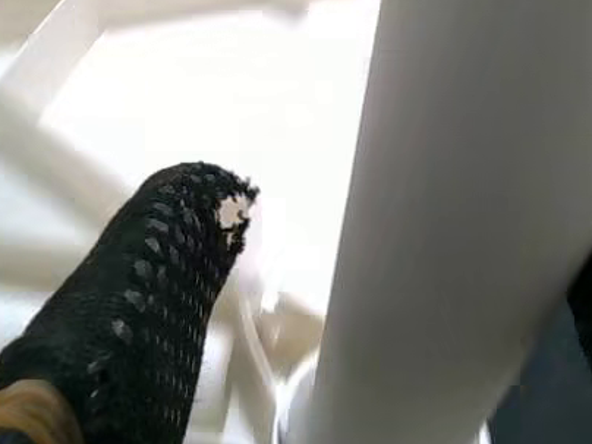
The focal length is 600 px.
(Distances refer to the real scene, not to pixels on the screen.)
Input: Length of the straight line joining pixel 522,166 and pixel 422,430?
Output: 5.0cm
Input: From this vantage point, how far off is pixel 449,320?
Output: 7.6cm
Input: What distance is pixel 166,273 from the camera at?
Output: 7.3cm
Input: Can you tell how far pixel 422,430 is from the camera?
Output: 9.3cm
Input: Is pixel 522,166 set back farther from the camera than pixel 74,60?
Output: no
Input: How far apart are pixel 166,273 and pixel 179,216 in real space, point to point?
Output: 1.1cm
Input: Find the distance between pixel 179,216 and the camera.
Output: 8.2cm
